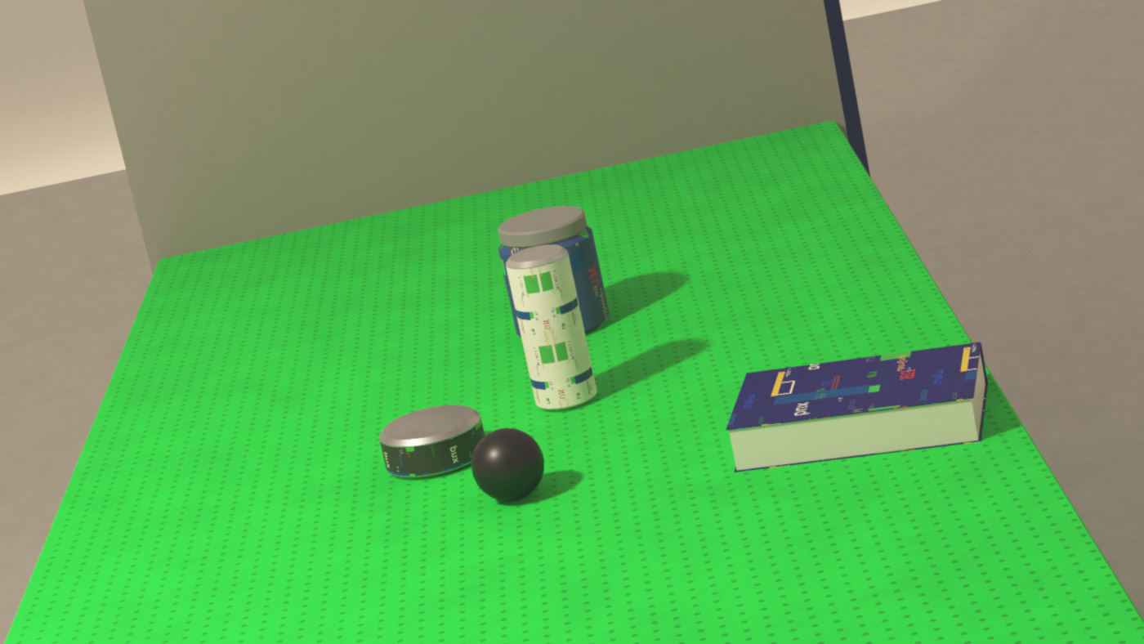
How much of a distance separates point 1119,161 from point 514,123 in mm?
2206

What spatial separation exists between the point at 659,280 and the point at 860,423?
1.967 ft

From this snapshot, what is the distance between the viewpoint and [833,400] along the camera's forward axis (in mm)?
2122

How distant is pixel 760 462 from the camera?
2115mm

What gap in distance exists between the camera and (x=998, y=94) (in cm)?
573.7

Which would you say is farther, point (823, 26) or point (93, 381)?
point (93, 381)

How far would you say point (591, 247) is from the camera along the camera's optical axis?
2.535 meters

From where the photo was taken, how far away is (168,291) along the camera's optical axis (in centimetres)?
300.9

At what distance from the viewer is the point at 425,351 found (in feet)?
8.510

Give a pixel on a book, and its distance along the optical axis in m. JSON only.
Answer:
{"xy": [860, 407], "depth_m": 2.096}

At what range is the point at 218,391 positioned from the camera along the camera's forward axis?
2.608m

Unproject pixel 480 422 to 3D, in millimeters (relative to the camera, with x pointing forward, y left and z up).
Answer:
(2269, 74, -82)

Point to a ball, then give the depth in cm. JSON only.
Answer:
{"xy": [507, 464], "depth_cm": 212.6}

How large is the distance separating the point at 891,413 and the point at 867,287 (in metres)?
0.436

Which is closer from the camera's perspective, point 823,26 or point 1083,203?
point 823,26

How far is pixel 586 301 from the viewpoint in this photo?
8.302 feet

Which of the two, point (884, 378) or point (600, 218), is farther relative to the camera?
point (600, 218)

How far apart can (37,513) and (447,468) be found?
226.5 cm

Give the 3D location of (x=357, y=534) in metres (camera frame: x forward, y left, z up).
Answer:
(2.156, 0.166, -0.165)
